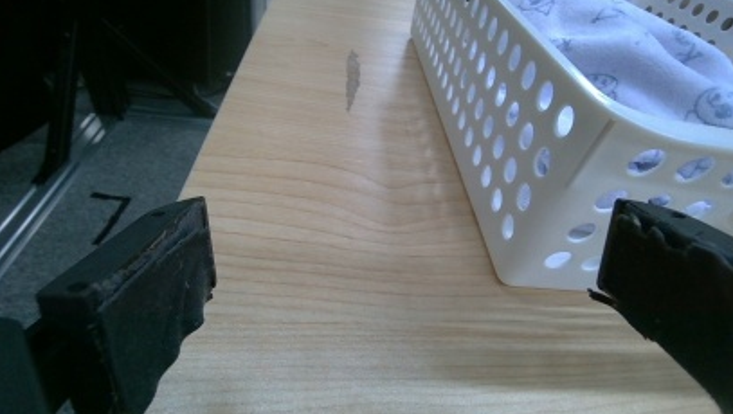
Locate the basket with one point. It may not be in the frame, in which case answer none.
(x=524, y=143)
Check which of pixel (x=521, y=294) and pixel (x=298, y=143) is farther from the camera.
Pixel (x=298, y=143)
